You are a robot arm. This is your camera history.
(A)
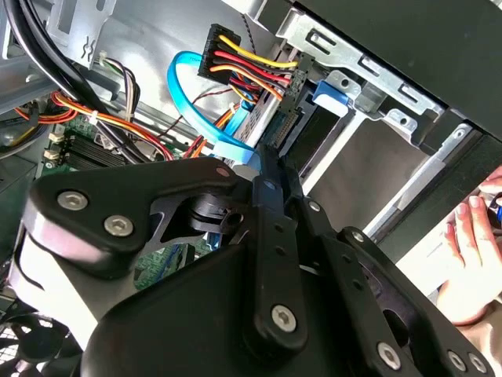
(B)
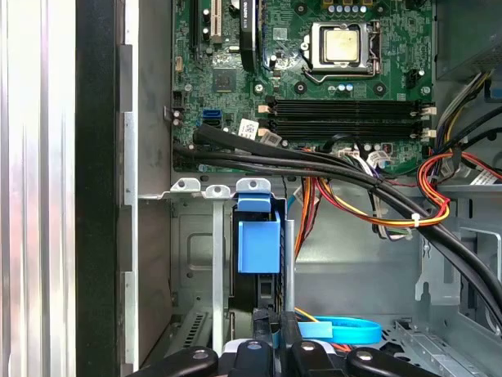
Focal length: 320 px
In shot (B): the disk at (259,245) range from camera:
0.162 meters
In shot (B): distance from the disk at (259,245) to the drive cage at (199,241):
0.165 meters
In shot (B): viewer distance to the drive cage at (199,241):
0.315 meters
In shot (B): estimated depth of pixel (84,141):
0.147 meters
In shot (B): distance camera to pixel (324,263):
0.316 meters
